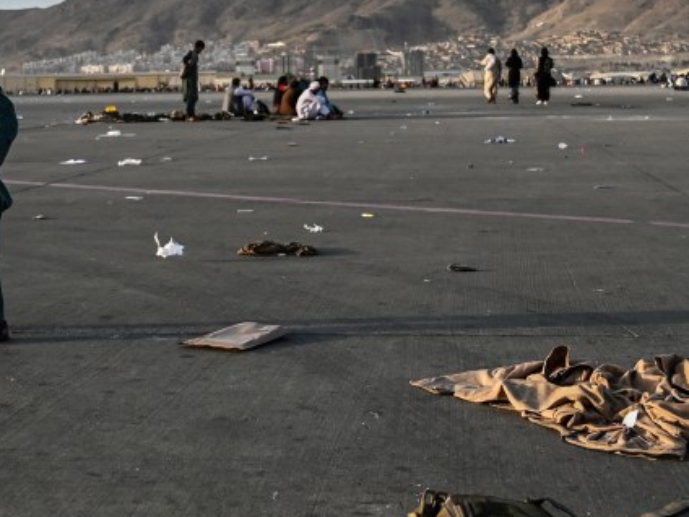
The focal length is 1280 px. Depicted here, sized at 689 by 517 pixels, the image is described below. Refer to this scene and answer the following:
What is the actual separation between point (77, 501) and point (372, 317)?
327cm

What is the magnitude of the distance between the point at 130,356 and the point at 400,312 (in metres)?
1.72

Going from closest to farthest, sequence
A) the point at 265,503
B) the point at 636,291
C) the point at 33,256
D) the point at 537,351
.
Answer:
the point at 265,503 < the point at 537,351 < the point at 636,291 < the point at 33,256

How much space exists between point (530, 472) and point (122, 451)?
4.96 ft

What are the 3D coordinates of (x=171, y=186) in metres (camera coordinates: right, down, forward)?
(-2.13, -0.89, 15.87)

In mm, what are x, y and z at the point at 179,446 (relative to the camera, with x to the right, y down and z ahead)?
(-622, 709, 4860)

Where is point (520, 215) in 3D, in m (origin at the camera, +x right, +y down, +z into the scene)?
(1.67, -0.41, 12.18)

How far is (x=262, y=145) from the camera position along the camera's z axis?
24.1 meters

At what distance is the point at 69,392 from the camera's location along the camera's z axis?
5.74 metres

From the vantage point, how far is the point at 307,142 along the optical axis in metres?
24.7

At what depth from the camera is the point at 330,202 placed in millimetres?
13673

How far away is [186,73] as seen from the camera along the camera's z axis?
110 feet

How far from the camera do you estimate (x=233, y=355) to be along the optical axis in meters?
6.41

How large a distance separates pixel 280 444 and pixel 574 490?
115 cm

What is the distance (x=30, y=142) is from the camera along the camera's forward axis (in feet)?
87.7

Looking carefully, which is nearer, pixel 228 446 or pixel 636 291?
pixel 228 446

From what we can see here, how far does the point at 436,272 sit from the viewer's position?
8.89 meters

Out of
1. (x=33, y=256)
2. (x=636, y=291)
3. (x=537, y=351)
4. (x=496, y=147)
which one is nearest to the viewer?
(x=537, y=351)

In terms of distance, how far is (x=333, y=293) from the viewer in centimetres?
812

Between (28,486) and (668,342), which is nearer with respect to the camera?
(28,486)

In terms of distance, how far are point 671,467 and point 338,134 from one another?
74.6 ft

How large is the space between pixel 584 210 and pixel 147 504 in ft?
29.2

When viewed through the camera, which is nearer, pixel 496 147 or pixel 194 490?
pixel 194 490
